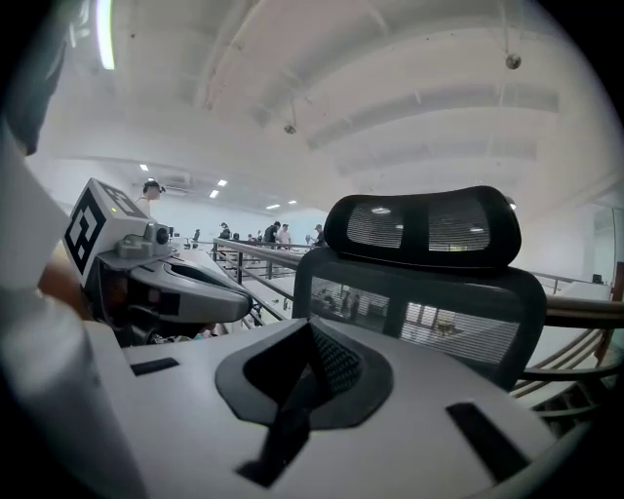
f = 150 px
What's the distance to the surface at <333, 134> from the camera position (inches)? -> About 115 in from the camera.
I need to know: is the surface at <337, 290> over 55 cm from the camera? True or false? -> false
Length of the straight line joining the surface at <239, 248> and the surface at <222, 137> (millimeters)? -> Estimated: 2839 mm.
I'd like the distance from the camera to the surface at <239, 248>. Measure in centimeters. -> Close to 123 cm.
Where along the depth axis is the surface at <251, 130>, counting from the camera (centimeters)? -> Maybe 256 cm.
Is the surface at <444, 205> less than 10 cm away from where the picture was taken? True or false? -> false
